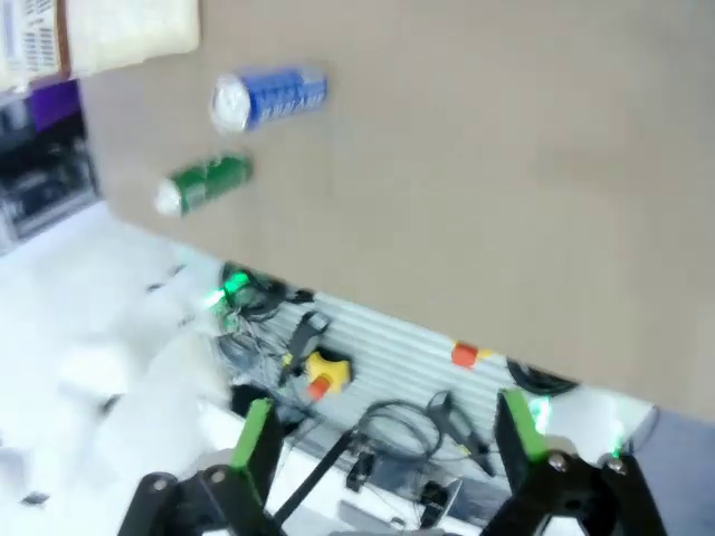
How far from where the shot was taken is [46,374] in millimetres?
1341

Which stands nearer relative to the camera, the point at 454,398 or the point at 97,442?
the point at 454,398

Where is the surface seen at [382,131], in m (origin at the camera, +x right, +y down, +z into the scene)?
(0.028, -0.160, 0.420)

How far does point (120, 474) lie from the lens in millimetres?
1846

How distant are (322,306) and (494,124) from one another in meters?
0.519

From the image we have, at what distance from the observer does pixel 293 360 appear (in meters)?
0.842

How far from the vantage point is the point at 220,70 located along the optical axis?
1.543ft

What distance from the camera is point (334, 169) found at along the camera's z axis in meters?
0.474

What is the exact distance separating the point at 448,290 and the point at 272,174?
27.7 centimetres

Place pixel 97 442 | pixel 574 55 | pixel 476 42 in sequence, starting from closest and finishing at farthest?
1. pixel 574 55
2. pixel 476 42
3. pixel 97 442

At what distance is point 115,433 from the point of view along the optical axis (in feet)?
5.859

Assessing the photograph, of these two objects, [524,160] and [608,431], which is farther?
[608,431]

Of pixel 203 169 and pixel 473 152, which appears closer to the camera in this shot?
pixel 473 152

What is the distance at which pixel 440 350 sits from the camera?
695mm

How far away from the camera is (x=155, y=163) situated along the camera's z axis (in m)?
0.630

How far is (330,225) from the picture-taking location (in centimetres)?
52.1

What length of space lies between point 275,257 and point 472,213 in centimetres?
31.1

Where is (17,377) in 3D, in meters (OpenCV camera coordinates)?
(-1.415, 0.419, 1.211)

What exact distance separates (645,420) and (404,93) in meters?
0.643

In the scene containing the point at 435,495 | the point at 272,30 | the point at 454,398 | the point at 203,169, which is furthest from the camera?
the point at 435,495

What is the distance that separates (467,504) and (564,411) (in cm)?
53.8

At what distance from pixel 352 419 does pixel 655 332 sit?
725 millimetres

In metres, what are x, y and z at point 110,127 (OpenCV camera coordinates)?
(-0.480, -0.291, 0.643)
